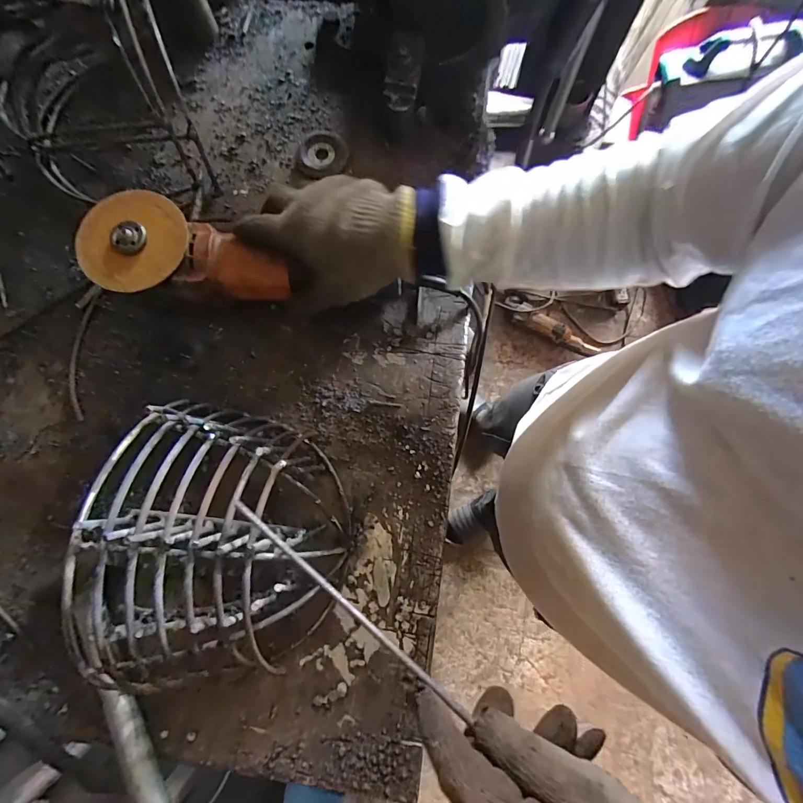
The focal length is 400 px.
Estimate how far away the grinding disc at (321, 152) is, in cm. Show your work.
Edges: (295, 155), (348, 155)
Physical size ~ 6.1 cm
Size in pixels = 348 - 295 = 53 px
Distance from the camera = focal length * physical size / size in pixels = 400 * 6.1 / 53 = 46.0 cm
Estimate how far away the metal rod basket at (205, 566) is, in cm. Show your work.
Edges: (182, 400), (182, 684)
Physical size ~ 23.3 cm
Size in pixels = 684 - 400 = 284 px
Distance from the camera = focal length * physical size / size in pixels = 400 * 23.3 / 284 = 32.8 cm
